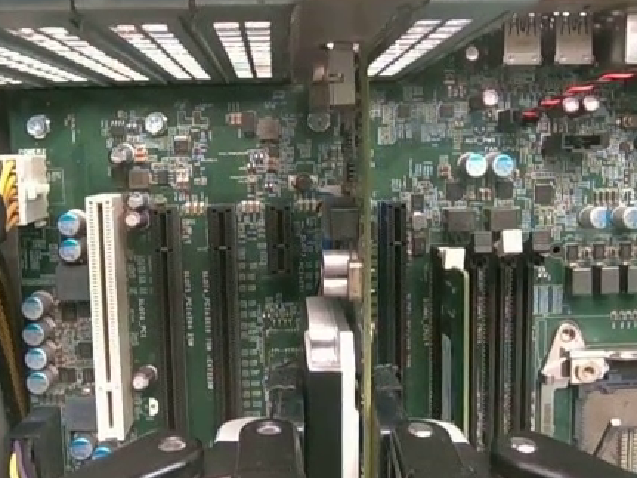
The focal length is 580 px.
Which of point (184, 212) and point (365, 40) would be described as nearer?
point (365, 40)

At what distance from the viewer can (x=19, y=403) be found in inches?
8.27

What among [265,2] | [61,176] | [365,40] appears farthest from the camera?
[61,176]

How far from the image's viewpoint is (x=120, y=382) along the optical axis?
0.675 feet

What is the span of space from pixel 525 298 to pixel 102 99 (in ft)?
0.560

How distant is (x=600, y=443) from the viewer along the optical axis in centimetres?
22.6

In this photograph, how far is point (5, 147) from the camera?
0.209m

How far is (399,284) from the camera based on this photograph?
0.705ft

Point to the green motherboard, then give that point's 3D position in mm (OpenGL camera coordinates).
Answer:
(226, 133), at (-33, 38, -207)

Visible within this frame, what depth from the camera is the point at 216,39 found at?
0.126 meters

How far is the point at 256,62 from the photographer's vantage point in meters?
0.161

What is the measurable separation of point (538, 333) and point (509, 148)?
0.071 metres

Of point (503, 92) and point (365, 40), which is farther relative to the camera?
point (503, 92)

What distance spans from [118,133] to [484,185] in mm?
134

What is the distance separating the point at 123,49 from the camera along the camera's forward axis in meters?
0.135

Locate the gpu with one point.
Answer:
(331, 358)

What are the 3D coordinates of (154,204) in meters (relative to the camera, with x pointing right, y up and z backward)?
(-0.059, 0.012, -0.207)

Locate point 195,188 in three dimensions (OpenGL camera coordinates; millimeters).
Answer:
(-44, 18, -209)

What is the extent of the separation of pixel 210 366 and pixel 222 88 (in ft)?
0.335
